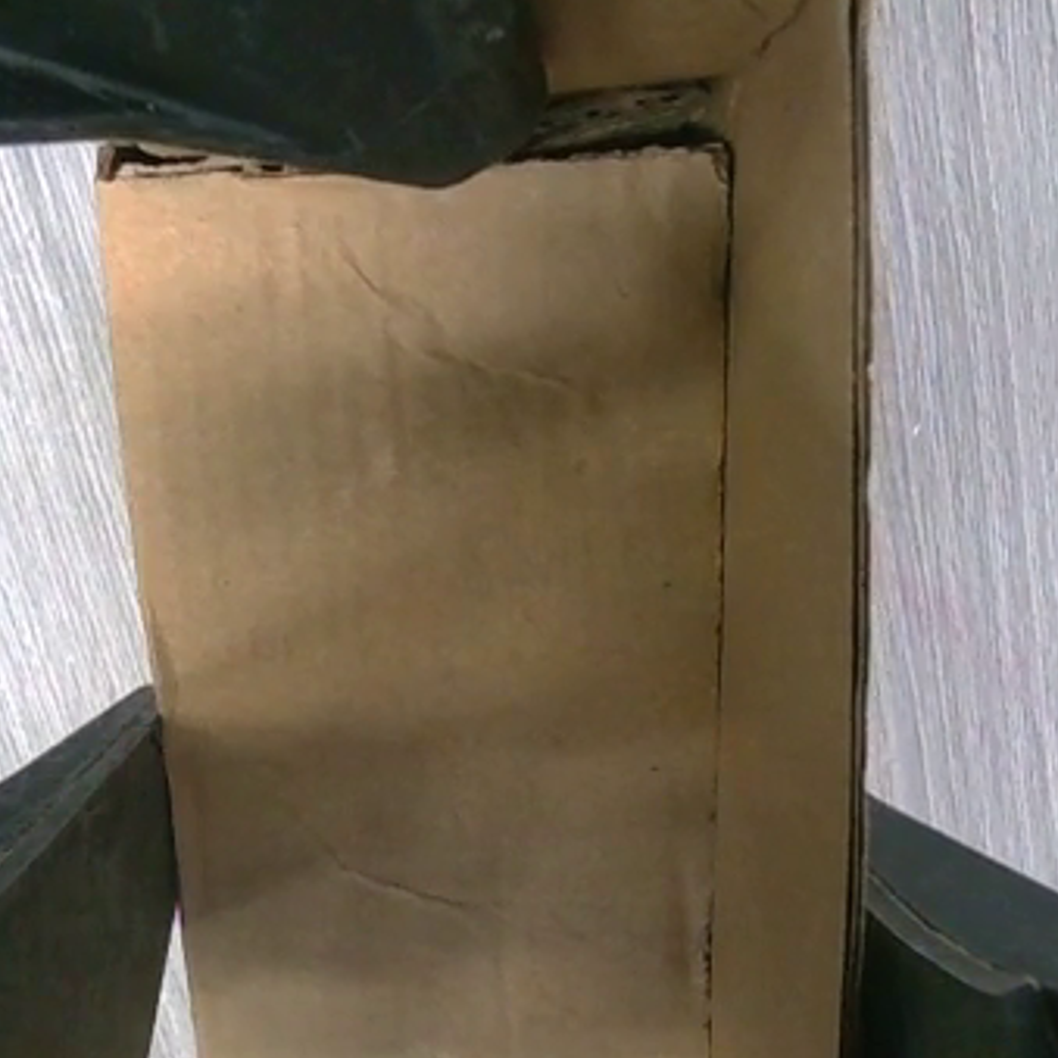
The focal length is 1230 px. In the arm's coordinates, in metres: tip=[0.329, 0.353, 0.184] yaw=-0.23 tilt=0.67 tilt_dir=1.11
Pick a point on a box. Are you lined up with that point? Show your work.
Box: pixel (494, 454)
Where the gripper would land if lowered straight down: (443, 717)
Offset right in the picture ≈ 0.001 m
Offset up in the picture ≈ 0.036 m
Picture right, in the arm's axes = (cos(yaw), sin(yaw)) = (cos(-0.23), sin(-0.23)) = (0.974, -0.228)
Picture up, in the arm's axes = (-sin(yaw), cos(yaw)) = (0.228, 0.974)
Move = offset right * picture right + offset up * picture up = 0.001 * (0.974, -0.228) + 0.036 * (0.228, 0.974) = (0.009, 0.035) m
Target = tip + move = (0.329, 0.353) + (0.009, 0.035) = (0.338, 0.388) m
Distance to move = sqrt(0.009^2 + 0.035^2) = 0.036 m
Lined up (within 0.02 m)? 0.036 >= 0.02, so no
